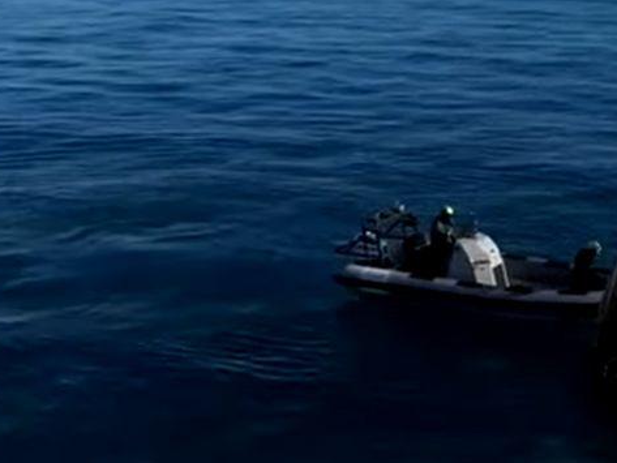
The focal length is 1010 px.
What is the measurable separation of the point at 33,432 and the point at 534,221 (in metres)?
22.1

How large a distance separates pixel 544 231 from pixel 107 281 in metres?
16.5

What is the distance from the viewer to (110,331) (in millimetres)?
31040

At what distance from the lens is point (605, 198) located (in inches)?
1676

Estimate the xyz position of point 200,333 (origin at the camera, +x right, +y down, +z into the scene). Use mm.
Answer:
(-3195, 3041, 30802)

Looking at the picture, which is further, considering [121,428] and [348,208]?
[348,208]

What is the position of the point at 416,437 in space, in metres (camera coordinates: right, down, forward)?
(2.66, 5.04, 24.66)

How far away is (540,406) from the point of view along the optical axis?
25.7 metres

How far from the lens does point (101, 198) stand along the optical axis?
44117mm

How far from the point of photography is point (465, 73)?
75.6 meters

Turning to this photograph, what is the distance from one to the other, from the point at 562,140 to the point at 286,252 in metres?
22.0

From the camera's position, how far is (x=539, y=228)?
128 ft

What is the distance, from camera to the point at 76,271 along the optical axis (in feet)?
117

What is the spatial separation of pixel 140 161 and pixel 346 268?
69.6 feet

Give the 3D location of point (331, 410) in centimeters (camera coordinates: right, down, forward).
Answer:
(63, 459, 2612)

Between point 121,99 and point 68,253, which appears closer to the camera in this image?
point 68,253

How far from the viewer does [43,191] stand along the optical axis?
45.5m

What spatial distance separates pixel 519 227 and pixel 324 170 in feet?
40.0

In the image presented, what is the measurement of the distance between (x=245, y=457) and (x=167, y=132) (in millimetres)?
35137

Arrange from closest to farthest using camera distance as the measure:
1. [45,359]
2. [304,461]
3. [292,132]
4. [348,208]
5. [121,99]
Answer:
1. [304,461]
2. [45,359]
3. [348,208]
4. [292,132]
5. [121,99]

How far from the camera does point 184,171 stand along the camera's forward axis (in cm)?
4860

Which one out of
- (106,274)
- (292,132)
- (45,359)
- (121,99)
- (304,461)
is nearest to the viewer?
(304,461)

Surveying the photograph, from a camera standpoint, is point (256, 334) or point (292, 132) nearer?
point (256, 334)
